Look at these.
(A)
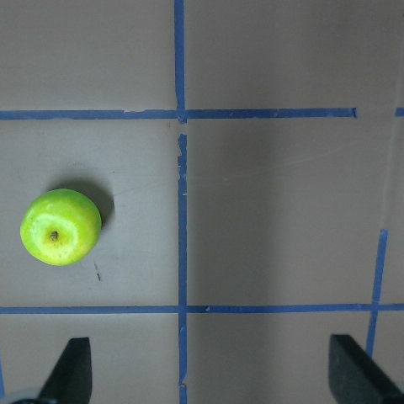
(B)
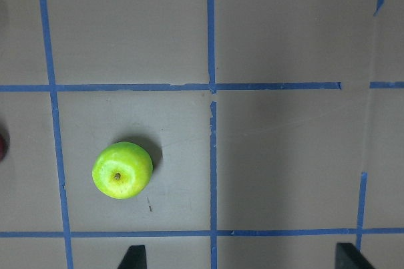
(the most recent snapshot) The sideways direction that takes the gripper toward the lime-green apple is left.
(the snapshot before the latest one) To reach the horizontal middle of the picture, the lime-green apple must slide right.
